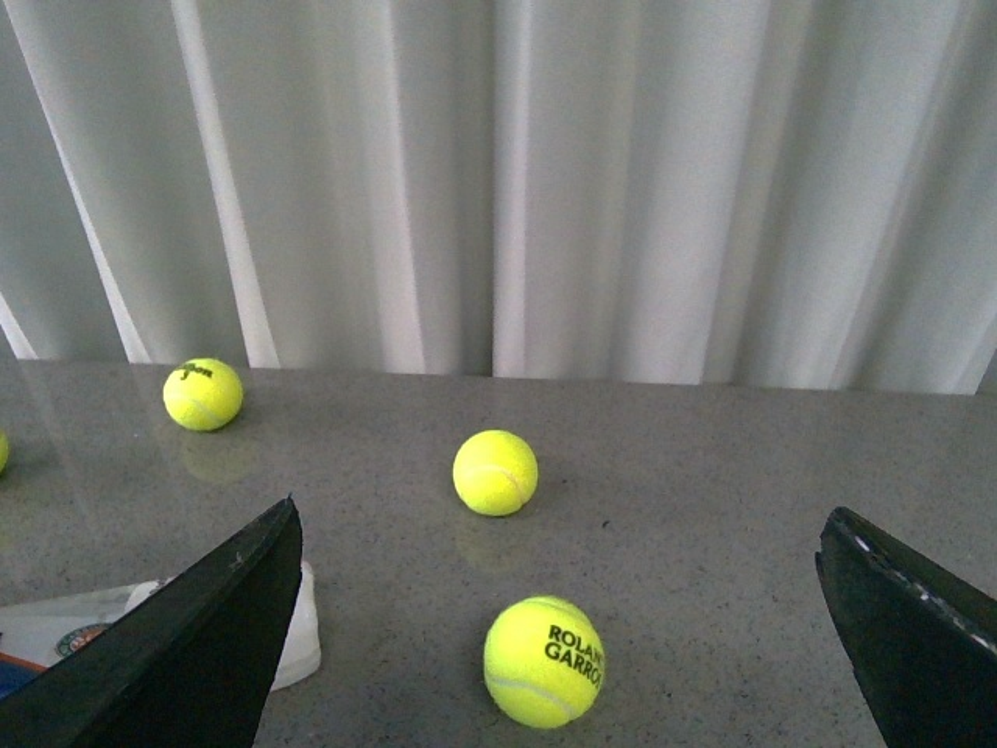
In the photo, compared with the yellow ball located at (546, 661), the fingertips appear higher.
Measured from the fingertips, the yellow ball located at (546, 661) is 24.6 cm away.
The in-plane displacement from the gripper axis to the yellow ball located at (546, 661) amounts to 1.5 cm right and 21.1 cm down.
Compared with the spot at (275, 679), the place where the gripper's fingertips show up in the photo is higher.
